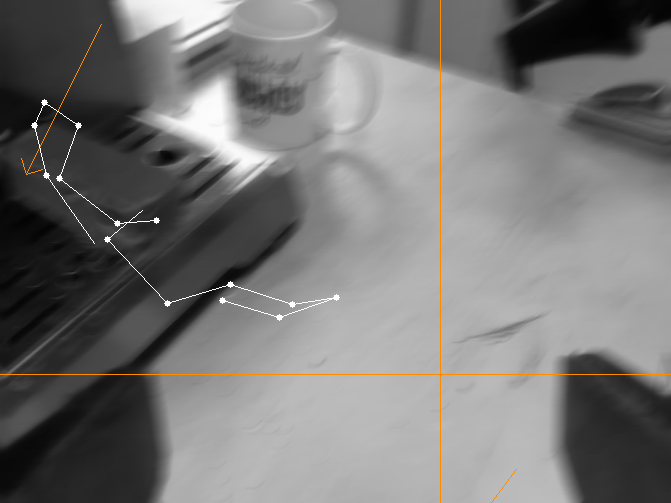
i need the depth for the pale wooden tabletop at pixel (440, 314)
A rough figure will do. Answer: Approx. 40 centimetres
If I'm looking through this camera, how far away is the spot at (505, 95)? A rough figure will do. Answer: Approx. 63 centimetres
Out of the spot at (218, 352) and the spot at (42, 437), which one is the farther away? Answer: The spot at (218, 352)
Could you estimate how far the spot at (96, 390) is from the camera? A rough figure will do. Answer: Approx. 11 centimetres
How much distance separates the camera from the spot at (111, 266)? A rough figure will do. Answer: Approx. 34 centimetres
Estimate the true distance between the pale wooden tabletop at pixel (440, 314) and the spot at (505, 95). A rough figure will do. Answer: Approx. 32 centimetres
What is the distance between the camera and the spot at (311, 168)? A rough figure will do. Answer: Approx. 52 centimetres
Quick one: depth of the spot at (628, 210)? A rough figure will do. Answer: Approx. 50 centimetres
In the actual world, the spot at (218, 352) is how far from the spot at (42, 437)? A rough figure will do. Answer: Approx. 28 centimetres
